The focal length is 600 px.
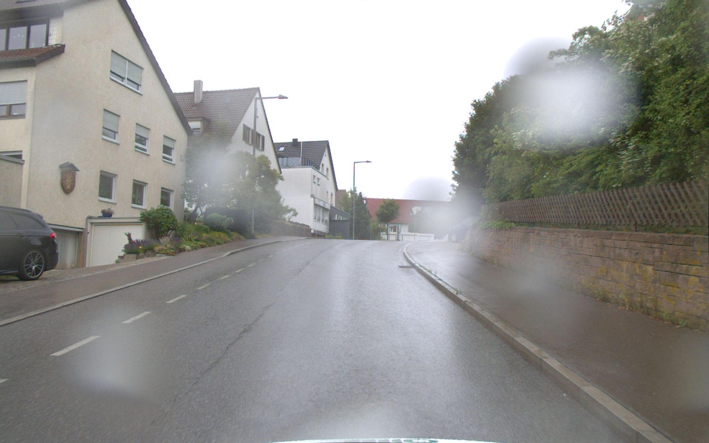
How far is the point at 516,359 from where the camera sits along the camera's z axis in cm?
697

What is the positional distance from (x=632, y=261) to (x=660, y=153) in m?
1.75

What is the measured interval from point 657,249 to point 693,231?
2.72ft

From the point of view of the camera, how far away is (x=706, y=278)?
7.67 meters

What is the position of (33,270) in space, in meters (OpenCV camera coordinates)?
(-6.82, 1.04, 12.43)

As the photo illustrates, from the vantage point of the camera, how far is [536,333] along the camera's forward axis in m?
7.64

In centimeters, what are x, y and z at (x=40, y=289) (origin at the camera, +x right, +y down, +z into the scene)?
(-627, 133, 1167)

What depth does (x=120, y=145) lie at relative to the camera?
90.1 ft

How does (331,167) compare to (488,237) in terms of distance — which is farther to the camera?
(331,167)

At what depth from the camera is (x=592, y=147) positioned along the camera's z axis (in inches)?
539

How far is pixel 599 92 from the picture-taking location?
11.9 m

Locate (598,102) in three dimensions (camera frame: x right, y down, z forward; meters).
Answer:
(5.10, -2.36, 12.78)

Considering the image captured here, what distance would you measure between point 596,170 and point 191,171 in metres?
24.6

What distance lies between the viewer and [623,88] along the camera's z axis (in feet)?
36.4

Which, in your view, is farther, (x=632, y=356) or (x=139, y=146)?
(x=139, y=146)

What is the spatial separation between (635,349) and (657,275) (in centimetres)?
270

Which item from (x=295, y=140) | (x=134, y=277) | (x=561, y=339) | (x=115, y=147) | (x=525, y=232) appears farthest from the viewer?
(x=295, y=140)

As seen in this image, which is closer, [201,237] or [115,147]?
[201,237]

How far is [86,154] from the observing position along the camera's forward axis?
25340 mm

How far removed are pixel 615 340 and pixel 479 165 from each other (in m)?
31.3

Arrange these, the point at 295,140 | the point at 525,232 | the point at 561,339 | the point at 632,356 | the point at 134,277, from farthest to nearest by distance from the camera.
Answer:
the point at 295,140 > the point at 525,232 > the point at 134,277 > the point at 561,339 > the point at 632,356

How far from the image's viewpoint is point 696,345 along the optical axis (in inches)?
271

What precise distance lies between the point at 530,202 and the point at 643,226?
18.6ft
